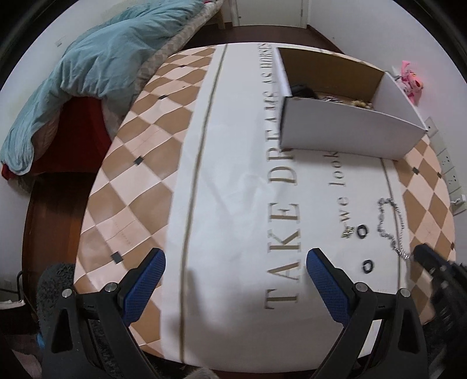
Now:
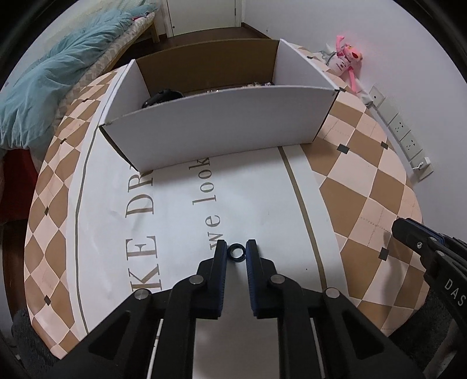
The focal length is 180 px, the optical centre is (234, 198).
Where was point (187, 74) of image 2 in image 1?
[313, 75]
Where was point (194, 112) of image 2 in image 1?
[355, 118]
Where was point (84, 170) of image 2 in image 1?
[204, 129]
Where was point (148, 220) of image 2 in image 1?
[291, 189]
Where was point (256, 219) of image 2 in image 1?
[369, 207]
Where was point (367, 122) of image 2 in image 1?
[430, 154]
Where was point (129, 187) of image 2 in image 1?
[269, 157]
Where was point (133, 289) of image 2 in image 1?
[271, 250]
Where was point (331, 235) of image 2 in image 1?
[406, 230]
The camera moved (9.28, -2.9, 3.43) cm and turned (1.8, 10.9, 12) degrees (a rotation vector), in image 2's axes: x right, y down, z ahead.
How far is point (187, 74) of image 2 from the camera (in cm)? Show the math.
Same point in image 1: (313, 75)
Lens distortion: too large to triangulate
Estimated depth ~ 17.5 cm
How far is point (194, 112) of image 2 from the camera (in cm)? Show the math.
Same point in image 1: (355, 118)
Lens distortion: too large to triangulate
Estimated depth ~ 10.7 cm
